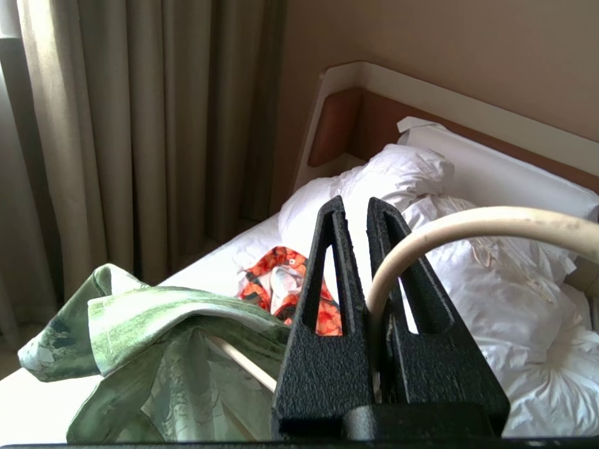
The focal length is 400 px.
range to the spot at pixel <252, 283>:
3.9 feet
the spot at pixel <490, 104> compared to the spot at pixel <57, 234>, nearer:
the spot at pixel <490, 104>
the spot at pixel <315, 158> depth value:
5.3 feet
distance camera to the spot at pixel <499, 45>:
4.6 feet
